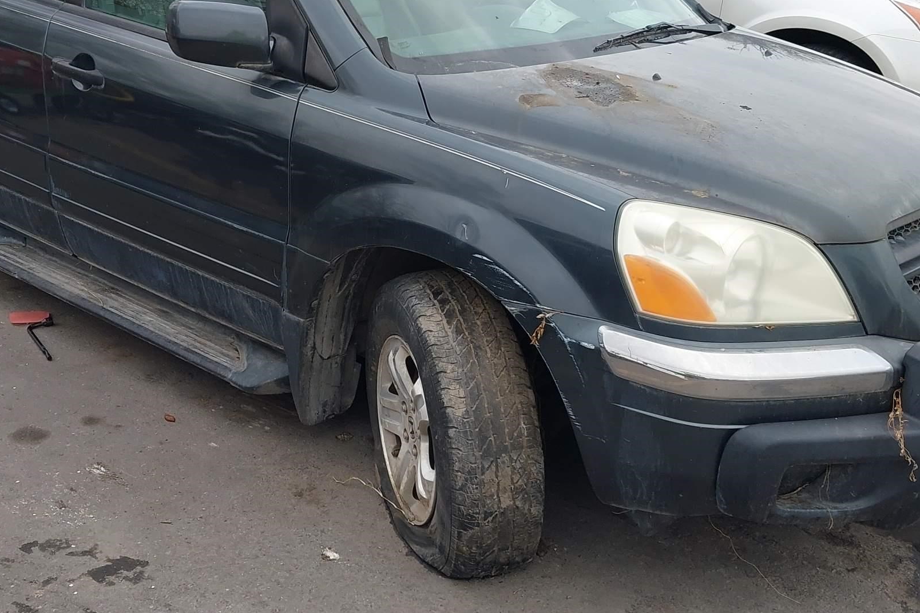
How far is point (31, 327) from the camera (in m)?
4.621
